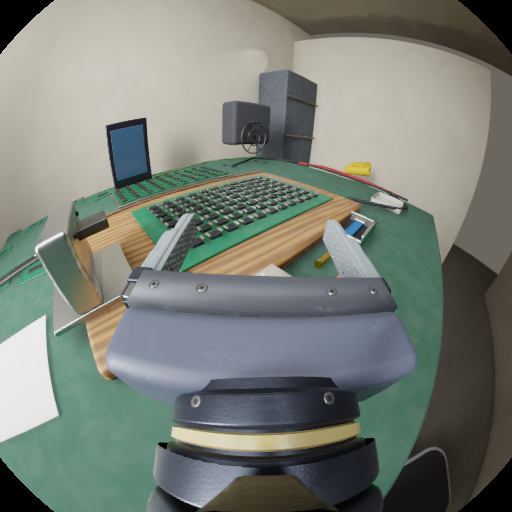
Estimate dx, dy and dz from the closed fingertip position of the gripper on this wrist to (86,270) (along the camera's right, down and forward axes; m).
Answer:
(-0.239, 0.045, 0.038)

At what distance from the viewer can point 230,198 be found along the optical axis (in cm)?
58.0

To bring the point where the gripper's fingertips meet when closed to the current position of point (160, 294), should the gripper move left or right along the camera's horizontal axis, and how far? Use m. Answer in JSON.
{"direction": "left", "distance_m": 0.040}

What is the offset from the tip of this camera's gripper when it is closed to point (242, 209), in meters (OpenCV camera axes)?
(-0.040, -0.099, 0.353)

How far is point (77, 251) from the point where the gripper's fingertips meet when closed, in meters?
0.24

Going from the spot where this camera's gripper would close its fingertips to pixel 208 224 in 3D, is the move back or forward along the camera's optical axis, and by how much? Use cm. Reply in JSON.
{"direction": "forward", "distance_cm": 26.3}

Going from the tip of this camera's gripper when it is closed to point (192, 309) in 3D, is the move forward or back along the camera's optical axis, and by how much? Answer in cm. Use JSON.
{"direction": "back", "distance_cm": 9.8}

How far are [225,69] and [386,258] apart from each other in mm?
1878

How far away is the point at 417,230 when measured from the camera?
0.62 metres

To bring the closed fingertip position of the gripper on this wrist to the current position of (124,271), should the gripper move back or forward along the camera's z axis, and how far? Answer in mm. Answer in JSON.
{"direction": "forward", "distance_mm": 130}

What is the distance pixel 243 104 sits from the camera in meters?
0.95

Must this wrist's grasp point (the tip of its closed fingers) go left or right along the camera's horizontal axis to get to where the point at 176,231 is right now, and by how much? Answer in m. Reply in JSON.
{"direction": "left", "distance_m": 0.060}

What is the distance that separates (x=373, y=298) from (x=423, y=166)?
6.814ft

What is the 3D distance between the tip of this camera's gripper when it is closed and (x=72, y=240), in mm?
239

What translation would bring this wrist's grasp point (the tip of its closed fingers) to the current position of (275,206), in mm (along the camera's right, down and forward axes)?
(51, -115, 380)

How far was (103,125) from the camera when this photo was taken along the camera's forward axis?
2.651 feet

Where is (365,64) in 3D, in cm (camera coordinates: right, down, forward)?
(108.4, -189.5, 104.9)

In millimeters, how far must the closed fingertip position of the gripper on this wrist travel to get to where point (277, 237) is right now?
264

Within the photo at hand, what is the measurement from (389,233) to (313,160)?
1838 millimetres

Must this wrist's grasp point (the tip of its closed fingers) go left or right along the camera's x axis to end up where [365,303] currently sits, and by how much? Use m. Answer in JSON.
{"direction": "right", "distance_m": 0.039}
